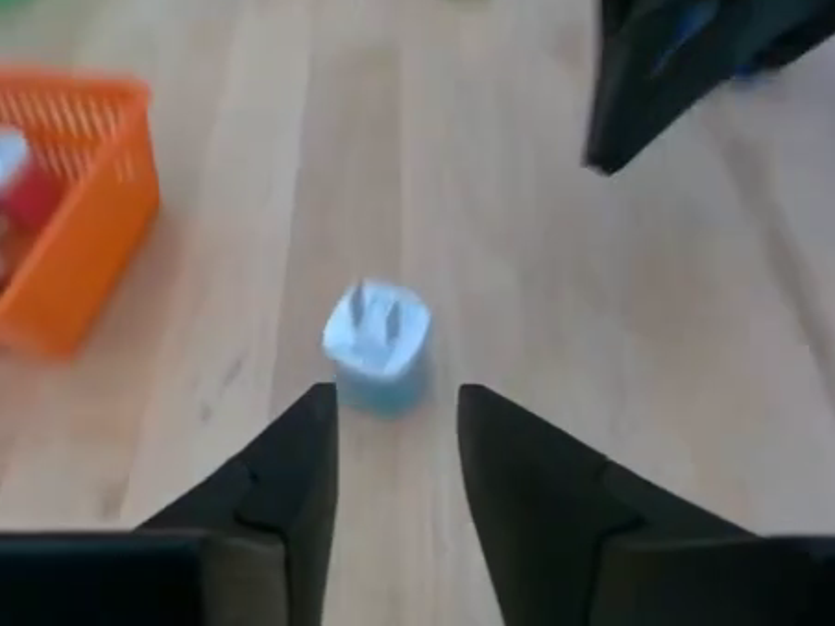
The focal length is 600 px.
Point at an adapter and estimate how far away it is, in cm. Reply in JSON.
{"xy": [375, 346], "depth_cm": 18.2}
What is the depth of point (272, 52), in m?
0.320
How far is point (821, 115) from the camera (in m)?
0.252
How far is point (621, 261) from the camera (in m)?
0.226
